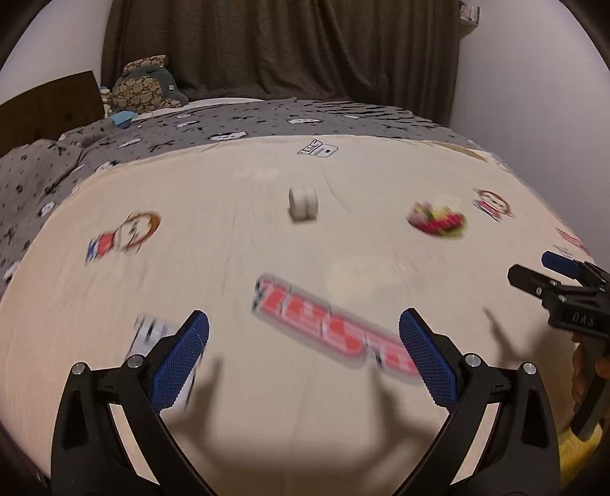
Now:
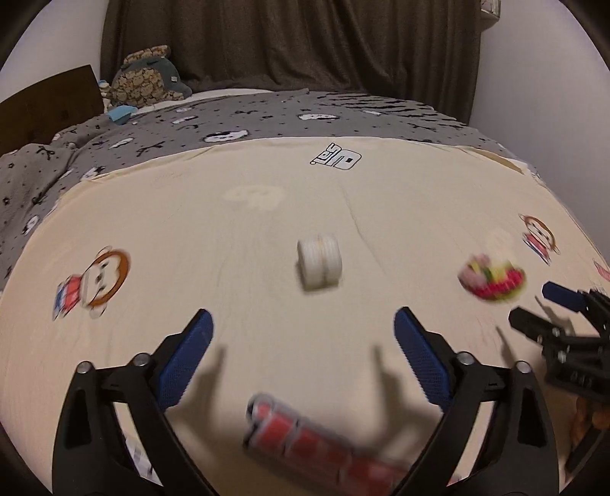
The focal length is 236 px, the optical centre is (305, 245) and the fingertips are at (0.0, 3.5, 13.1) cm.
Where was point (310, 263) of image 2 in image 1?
[297, 201]
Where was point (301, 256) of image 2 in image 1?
[291, 199]
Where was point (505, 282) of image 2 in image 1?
[445, 220]
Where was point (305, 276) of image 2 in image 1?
[294, 211]
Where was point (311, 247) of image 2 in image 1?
[298, 192]
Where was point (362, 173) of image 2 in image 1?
[338, 159]
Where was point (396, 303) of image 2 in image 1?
[359, 231]
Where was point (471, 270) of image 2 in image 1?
[415, 212]
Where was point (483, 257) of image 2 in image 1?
[426, 204]
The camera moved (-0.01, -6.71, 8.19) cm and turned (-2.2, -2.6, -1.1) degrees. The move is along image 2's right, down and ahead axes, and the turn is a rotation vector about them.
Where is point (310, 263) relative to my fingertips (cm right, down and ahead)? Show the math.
In image 1: (297, 201)
Lens distortion: small
With the camera's turn undone = (297, 201) rotated by (2.2, 2.6, 1.1) degrees = (309, 192)
Disparity in y = 192 - 263 = -71 px
Pixels from centre = 192 - 245 = -53 px
Depth = (focal length × move down - pixels from centre × move ahead) / disparity = (236 × (-6.71) - (-53) × 8.19) / (-71) = (-1583.56 - (-434.07)) / (-71) = -1149.49 / (-71) = 16.2 cm
Right of the camera = (x - centre x) × depth / focal length = (310 - 305) × 16.2 / 236 = 0.3 cm
Down from the camera = (y - centre y) × depth / focal length = (263 - 245) × 16.2 / 236 = 1.2 cm
From the fingertips = (right, down, depth) - fingertips = (0.3, 1.2, 16.2) - (0.0, 3.5, 13.1) = (0.3, -2.3, 3.1) cm
Between the fingers? no
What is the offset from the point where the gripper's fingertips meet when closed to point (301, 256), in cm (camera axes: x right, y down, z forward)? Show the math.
In image 1: (291, 199)
Lens distortion: small
With the camera's turn undone = (291, 199) rotated by (2.2, 2.6, 1.1) degrees = (303, 189)
Disparity in y = 189 - 256 = -67 px
Pixels from centre = 189 - 245 = -56 px
Depth = (focal length × move down - pixels from centre × move ahead) / disparity = (236 × (-6.71) - (-56) × 8.19) / (-67) = (-1583.56 - (-458.64)) / (-67) = -1124.92 / (-67) = 16.8 cm
Right of the camera = (x - centre x) × depth / focal length = (301 - 305) × 16.8 / 236 = -0.3 cm
Down from the camera = (y - centre y) × depth / focal length = (256 - 245) × 16.8 / 236 = 0.8 cm
From the fingertips = (right, down, depth) - fingertips = (-0.3, 0.8, 16.8) - (0.0, 3.5, 13.1) = (-0.3, -2.7, 3.7) cm
Between the fingers? no
